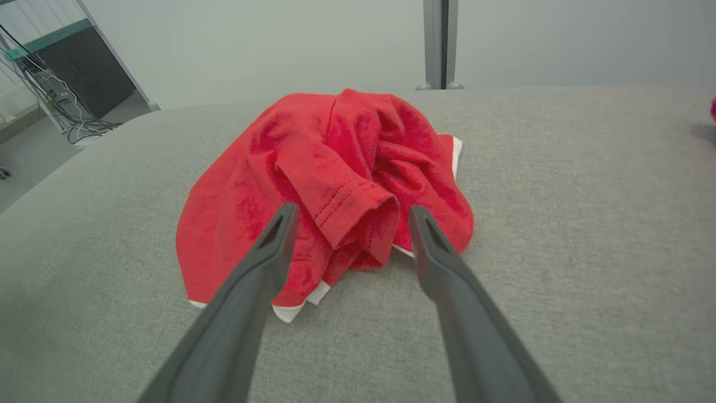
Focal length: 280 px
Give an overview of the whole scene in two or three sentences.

A bunched-up red cloth with white edges sits on a broad grey surface, with the two dark fingers of a gripper in the foreground. Behind it is a pale wall or panel with a vertical metal post. At the upper left, a dark cabinet-like object and a tangle of cables can be seen beyond the surface, and a small bit of something pink shows at the right edge.

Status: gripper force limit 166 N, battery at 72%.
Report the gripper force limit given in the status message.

166 N

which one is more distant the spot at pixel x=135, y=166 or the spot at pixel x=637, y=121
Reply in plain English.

Checking the spot at pixel x=135, y=166 against the spot at pixel x=637, y=121, the farther from the camera turns out to be the spot at pixel x=135, y=166.

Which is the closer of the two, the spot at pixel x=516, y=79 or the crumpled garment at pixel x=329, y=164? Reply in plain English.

Looking at the spot at pixel x=516, y=79 and the crumpled garment at pixel x=329, y=164, what sits nearer the lens is the crumpled garment at pixel x=329, y=164.

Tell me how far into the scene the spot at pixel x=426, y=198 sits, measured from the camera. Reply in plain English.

Along the camera's viewing axis, the spot at pixel x=426, y=198 is 16.6 centimeters out.

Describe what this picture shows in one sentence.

A crumpled red piece of fabric with white edging lies on a grey surface, with two gripper fingers reaching in from the bottom of the view.

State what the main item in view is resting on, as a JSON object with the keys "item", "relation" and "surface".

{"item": "crumpled red cloth", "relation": "on", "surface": "grey surface"}

